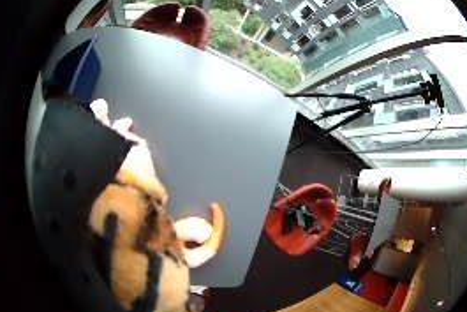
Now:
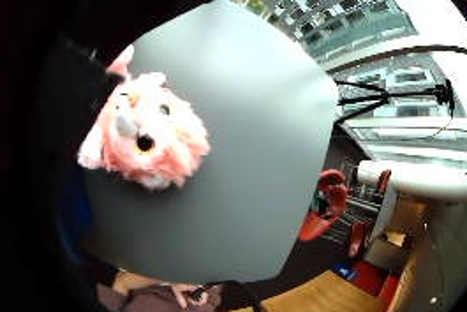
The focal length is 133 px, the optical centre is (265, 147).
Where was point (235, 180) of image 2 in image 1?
[186, 191]
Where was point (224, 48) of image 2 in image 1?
[179, 82]
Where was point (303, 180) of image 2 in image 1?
[258, 195]
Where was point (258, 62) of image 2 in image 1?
[209, 90]
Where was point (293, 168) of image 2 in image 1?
[244, 183]
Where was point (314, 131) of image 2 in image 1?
[272, 145]
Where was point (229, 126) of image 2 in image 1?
[181, 147]
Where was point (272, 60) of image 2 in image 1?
[223, 86]
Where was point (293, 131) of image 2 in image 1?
[243, 149]
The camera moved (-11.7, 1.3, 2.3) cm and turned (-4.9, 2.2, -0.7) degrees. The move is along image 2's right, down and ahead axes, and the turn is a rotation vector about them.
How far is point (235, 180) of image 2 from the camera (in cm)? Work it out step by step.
In image 1: (186, 191)
Lens distortion: too large to triangulate
Estimated depth ≈ 21.1 cm
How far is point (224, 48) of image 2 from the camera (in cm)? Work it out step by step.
In image 1: (179, 82)
Lens distortion: too large to triangulate
Estimated depth ≈ 18.9 cm
